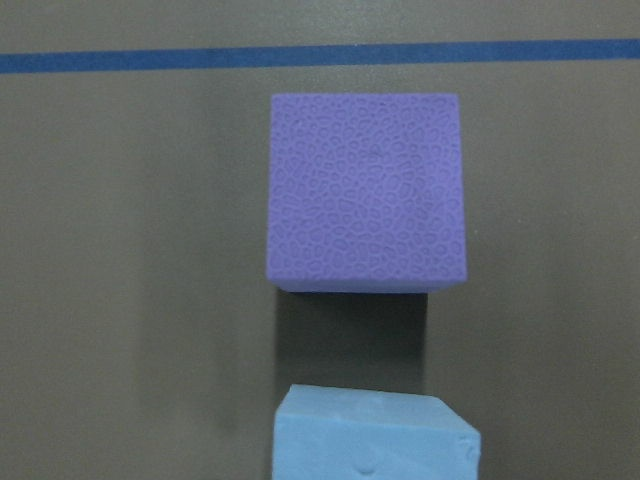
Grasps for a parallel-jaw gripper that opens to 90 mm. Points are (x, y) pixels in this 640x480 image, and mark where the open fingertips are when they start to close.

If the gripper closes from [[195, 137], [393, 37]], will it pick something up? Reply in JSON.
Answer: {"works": false, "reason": "slips"}

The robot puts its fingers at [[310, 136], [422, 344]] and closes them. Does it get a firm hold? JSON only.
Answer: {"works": false, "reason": "finger_hits_object"}

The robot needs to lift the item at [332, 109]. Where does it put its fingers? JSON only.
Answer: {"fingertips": [[250, 205], [470, 205]]}

